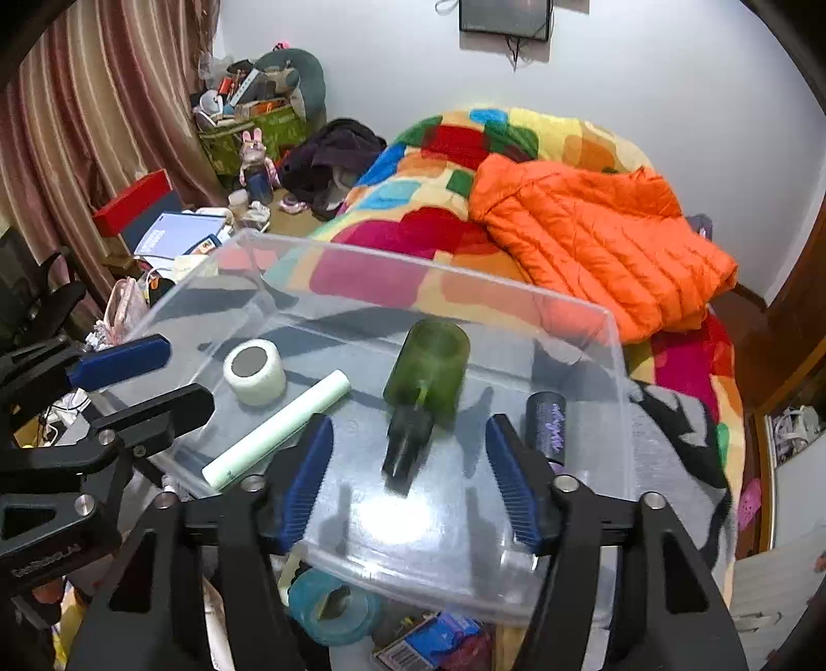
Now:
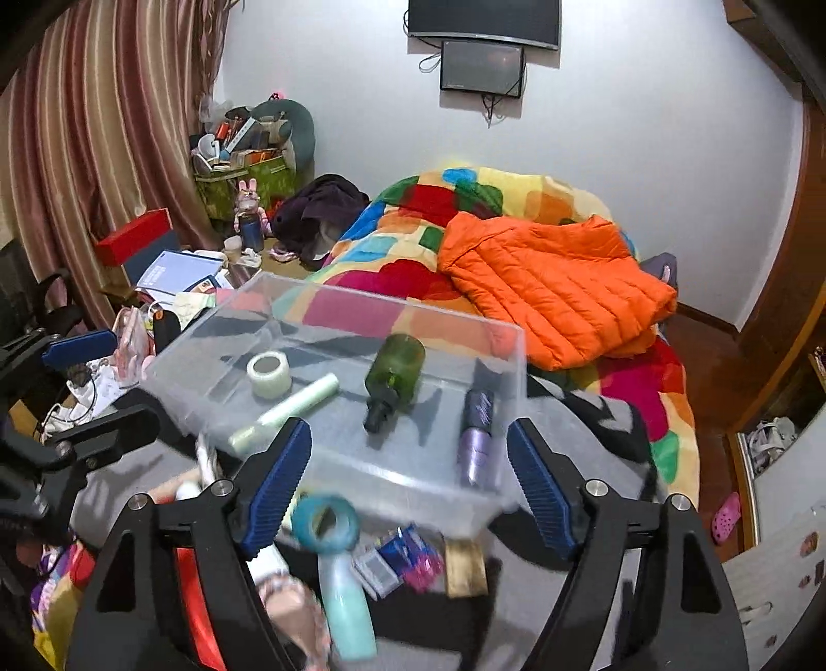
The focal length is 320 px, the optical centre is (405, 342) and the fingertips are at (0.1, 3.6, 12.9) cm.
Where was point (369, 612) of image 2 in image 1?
out of view
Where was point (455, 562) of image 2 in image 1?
[506, 648]
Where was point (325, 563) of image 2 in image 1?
[336, 652]
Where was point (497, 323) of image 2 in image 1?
[560, 297]
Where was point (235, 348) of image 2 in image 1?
[216, 332]
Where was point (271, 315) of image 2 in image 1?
[264, 284]
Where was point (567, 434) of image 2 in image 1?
[648, 453]
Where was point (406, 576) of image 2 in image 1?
[443, 664]
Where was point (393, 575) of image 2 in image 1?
[427, 664]
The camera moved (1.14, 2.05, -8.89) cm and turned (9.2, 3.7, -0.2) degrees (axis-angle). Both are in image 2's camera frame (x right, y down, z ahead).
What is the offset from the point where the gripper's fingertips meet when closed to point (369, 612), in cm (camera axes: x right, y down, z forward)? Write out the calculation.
Match in image 1: out of view, so can't triangulate
Depth ≈ 13.9 cm
Right of the camera ≈ -2.2 cm
Down from the camera ≈ 16.1 cm
From the fingertips = (right, down, depth) - fingertips = (-2.2, 16.1, 13.9) - (0.1, 3.6, 12.9) = (-2.3, 12.5, 1.0) cm
Between the fingers? no
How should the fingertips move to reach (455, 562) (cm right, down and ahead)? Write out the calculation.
Match in image 1: (506, 648)
Lens distortion: too large to triangulate
Depth ≈ 16.1 cm
Right of the camera ≈ 3.0 cm
Down from the camera ≈ 13.5 cm
From the fingertips = (right, down, depth) - fingertips = (3.0, 13.5, 16.1) - (0.1, 3.6, 12.9) = (2.9, 9.9, 3.2) cm
Between the fingers? no
